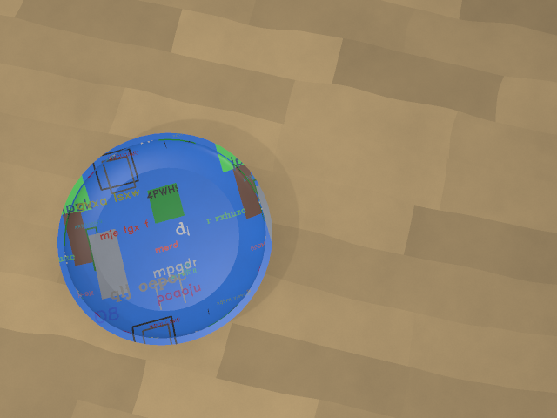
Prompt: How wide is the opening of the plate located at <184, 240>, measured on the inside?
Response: 155 millimeters

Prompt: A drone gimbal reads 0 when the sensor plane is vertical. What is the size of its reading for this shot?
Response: 77°

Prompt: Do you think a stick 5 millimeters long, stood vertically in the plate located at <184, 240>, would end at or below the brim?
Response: yes

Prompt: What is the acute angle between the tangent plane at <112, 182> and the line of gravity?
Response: 74°

